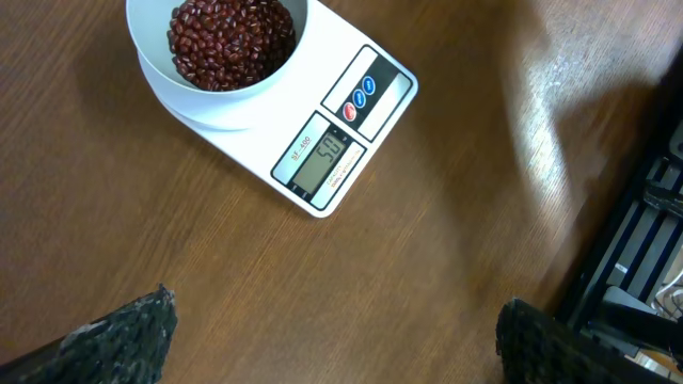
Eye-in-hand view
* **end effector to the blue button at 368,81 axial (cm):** 24
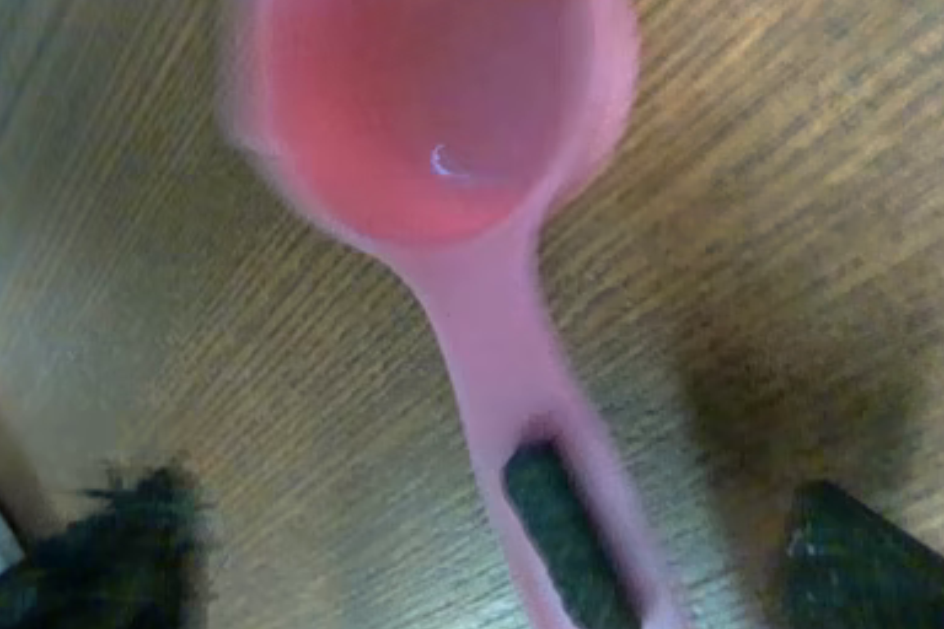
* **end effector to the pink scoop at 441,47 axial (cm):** 3
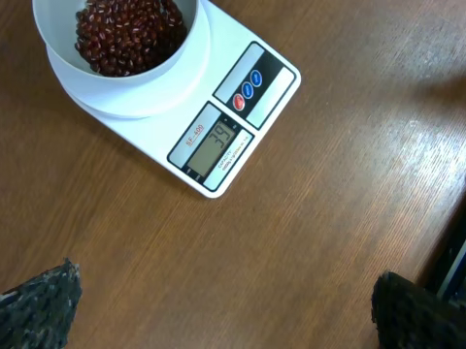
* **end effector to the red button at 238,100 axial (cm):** 23
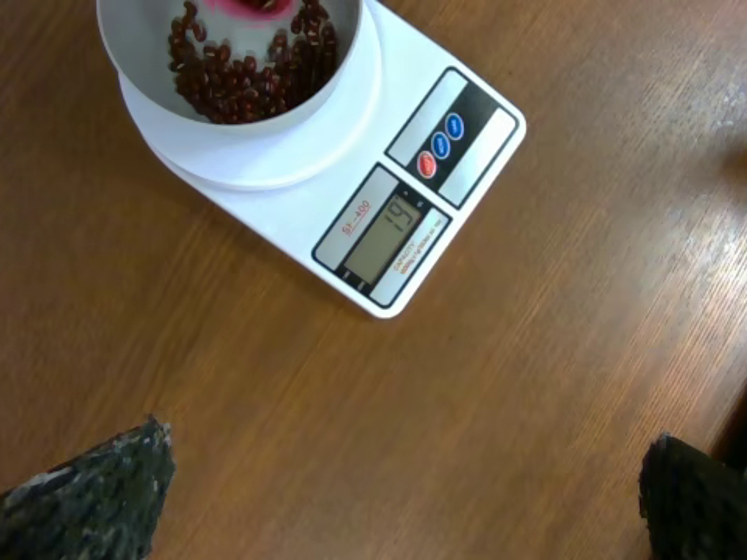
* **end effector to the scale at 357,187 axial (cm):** 22
